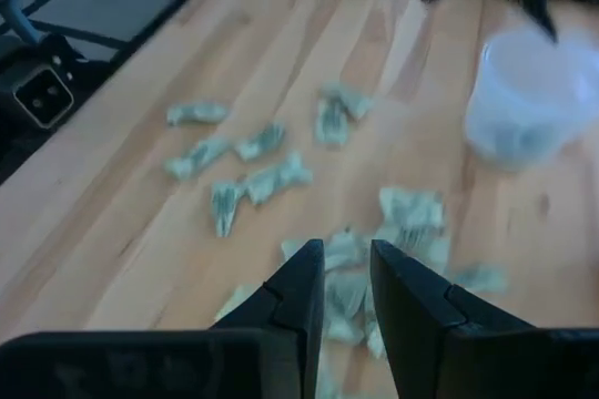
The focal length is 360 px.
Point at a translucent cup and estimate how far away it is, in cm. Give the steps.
Pixel: (550, 84)
Endpoints: (528, 164), (560, 40)
Size in pixels = √((560 - 528)² + (164 - 40)²) = 128 px
Actual size ≈ 10.9 cm
Distance from the camera = focal length × actual size / size in pixels = 360 × 10.9 / 128 = 30.7 cm
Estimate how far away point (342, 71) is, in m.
0.400
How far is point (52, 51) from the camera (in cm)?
34.2
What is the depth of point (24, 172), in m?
0.312
